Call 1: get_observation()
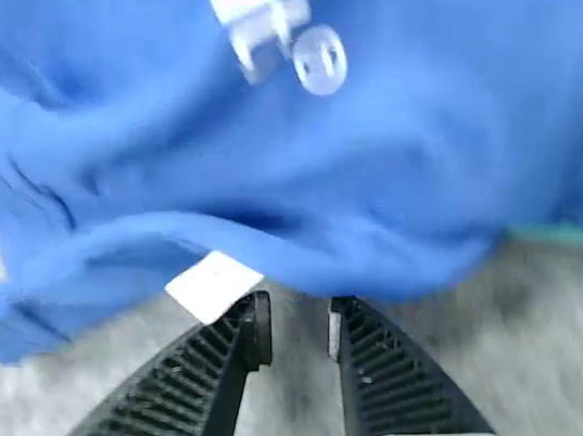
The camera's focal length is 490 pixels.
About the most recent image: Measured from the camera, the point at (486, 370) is 162 mm away.
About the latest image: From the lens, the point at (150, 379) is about 94 mm away.
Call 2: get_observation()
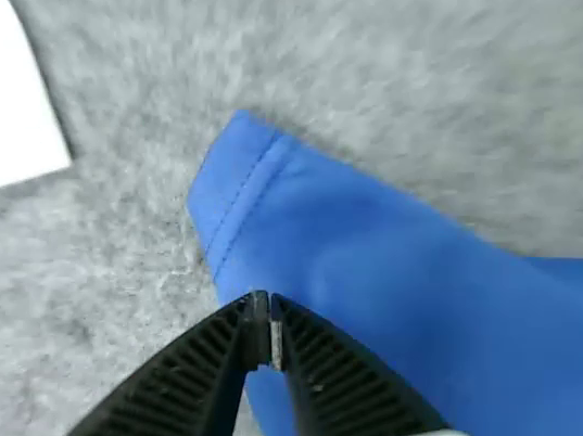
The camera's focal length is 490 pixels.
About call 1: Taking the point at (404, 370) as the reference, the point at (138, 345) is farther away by 73 mm.
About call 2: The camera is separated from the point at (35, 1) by 139 mm.
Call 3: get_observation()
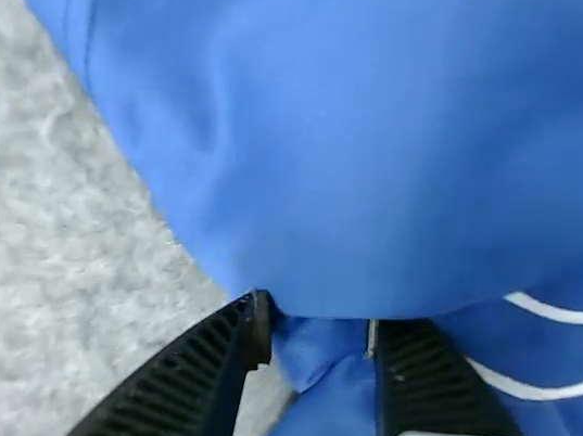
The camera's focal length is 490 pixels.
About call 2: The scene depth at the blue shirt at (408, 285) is 155 mm.
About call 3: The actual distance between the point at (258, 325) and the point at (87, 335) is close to 62 mm.
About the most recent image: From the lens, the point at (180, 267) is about 146 mm away.
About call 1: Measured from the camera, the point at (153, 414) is 86 mm away.
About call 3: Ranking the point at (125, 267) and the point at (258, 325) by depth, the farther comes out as the point at (125, 267).
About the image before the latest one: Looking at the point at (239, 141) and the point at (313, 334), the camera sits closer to the point at (313, 334).
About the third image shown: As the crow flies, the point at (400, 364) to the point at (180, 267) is 73 mm.
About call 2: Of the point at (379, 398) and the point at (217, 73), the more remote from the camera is the point at (217, 73).
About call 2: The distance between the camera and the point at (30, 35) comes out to 141 mm.
